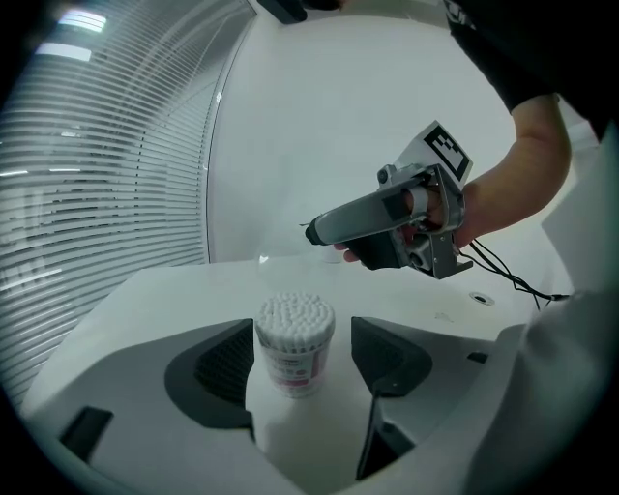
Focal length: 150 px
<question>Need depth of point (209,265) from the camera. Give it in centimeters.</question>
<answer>38.8 centimeters</answer>
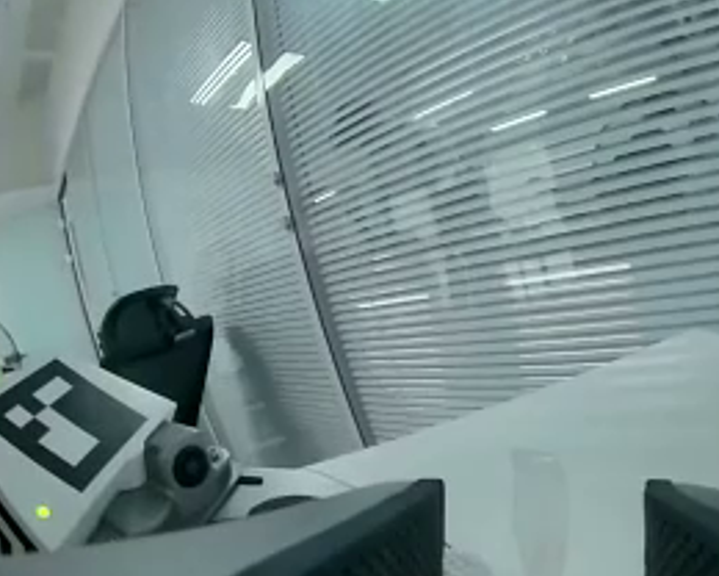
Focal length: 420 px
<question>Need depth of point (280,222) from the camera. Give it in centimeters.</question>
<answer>113.5 centimeters</answer>
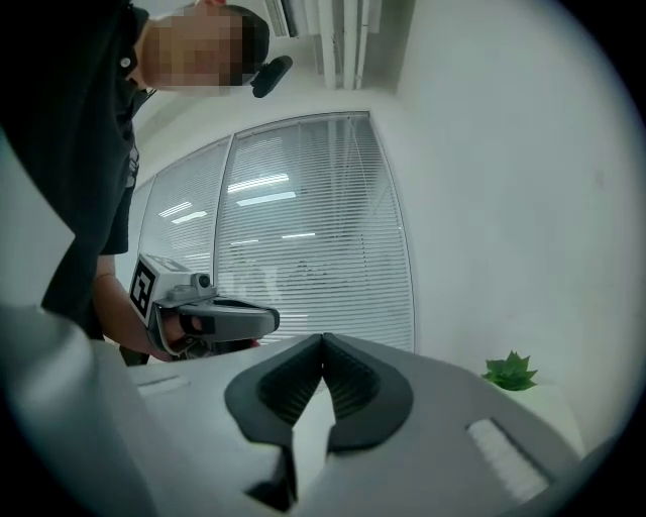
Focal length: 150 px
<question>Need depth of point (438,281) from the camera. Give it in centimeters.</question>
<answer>69.9 centimeters</answer>
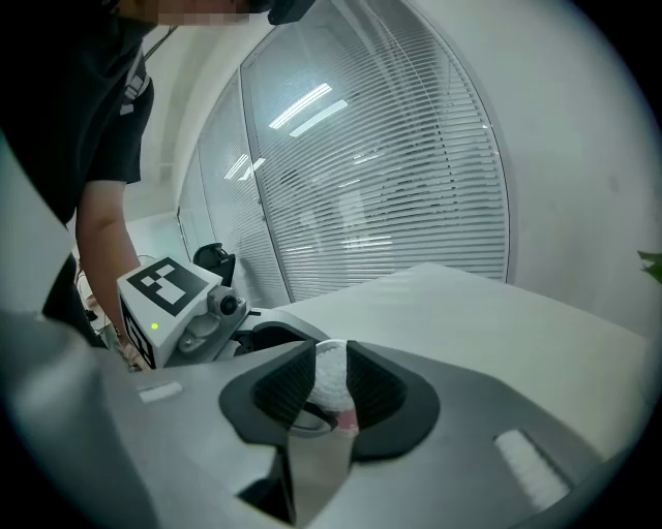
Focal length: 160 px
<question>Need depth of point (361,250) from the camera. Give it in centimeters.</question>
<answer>67.7 centimeters</answer>
